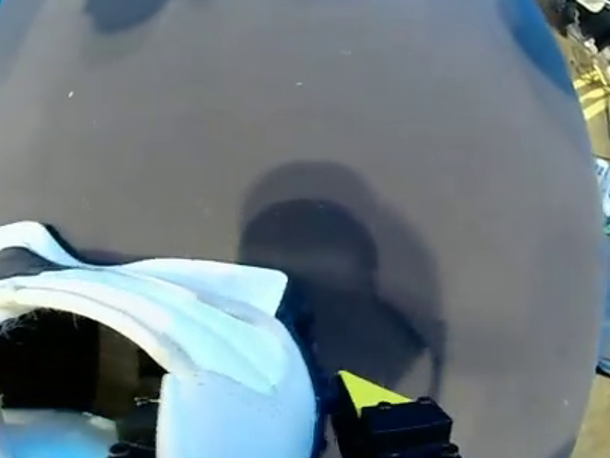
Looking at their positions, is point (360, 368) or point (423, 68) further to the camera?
point (423, 68)

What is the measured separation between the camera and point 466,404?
15.0 centimetres

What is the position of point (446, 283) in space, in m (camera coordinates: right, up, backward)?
(0.077, -0.028, -0.158)

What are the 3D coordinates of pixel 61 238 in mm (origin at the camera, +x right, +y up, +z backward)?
(-150, -3, -154)

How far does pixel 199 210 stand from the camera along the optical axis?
15.9cm

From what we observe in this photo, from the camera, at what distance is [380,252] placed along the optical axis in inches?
6.25

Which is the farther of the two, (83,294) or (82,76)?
(82,76)

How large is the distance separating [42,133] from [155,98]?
9.6 centimetres

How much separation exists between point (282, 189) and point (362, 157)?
45 mm

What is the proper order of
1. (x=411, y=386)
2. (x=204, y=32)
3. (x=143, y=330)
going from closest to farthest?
(x=143, y=330) < (x=411, y=386) < (x=204, y=32)

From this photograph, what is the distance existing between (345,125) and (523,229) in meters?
0.125

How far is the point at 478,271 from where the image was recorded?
0.522 ft

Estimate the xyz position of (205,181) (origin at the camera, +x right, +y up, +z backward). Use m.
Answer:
(-0.052, 0.025, -0.161)

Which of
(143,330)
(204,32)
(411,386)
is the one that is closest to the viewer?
(143,330)

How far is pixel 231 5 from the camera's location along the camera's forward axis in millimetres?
177

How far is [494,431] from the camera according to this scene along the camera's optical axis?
0.148m

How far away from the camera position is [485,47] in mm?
179

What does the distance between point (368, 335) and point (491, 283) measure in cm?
7.9

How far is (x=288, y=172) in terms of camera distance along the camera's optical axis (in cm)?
16.2

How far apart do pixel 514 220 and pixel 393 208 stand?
0.081 metres

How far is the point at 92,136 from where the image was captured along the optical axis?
16.3 cm

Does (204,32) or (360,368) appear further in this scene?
(204,32)

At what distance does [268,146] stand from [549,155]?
0.189 metres
